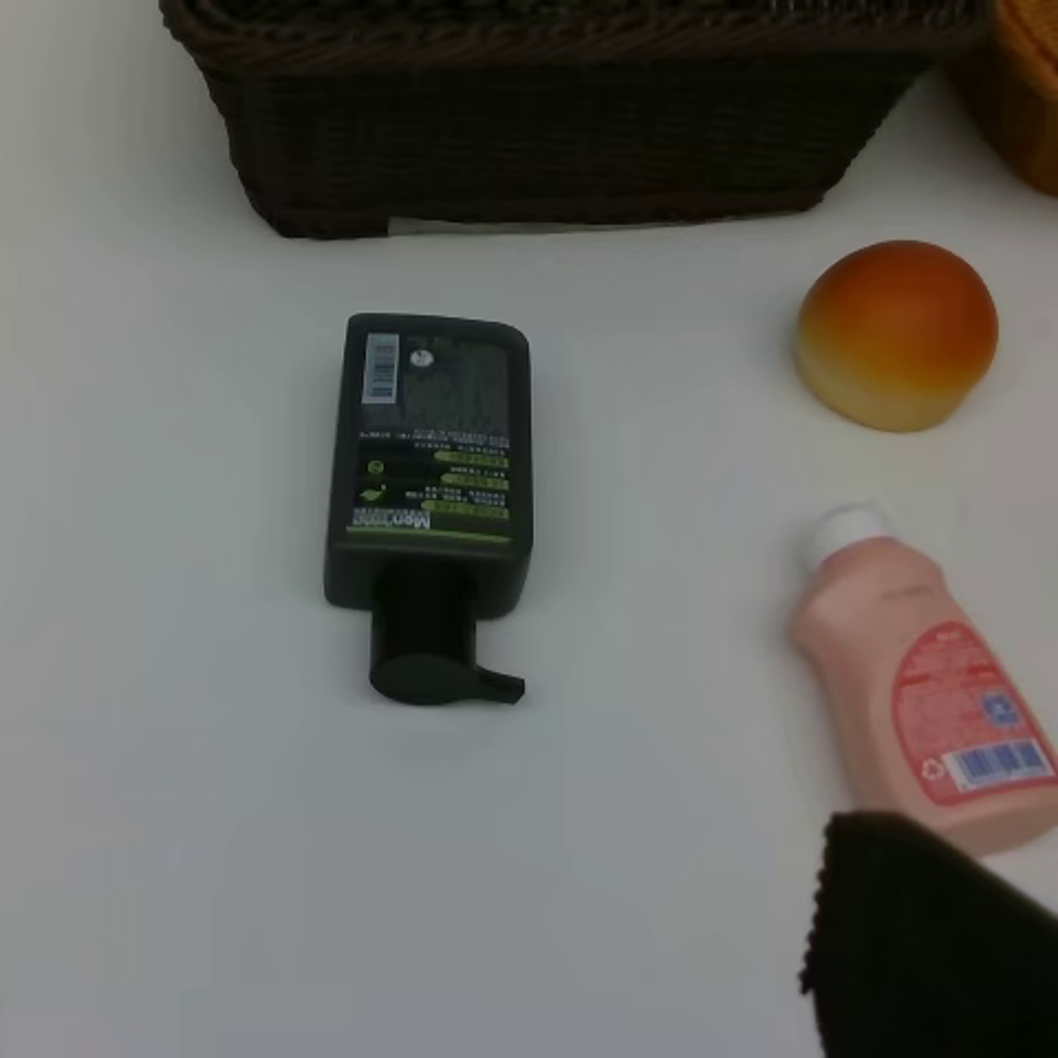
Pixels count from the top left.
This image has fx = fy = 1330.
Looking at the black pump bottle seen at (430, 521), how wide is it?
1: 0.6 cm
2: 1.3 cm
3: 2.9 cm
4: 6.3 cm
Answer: 4
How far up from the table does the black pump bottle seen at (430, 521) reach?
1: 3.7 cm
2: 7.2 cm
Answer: 1
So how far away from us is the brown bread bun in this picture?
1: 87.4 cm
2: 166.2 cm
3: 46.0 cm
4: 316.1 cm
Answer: 3
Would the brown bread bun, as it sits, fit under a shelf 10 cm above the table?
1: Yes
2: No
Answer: 1
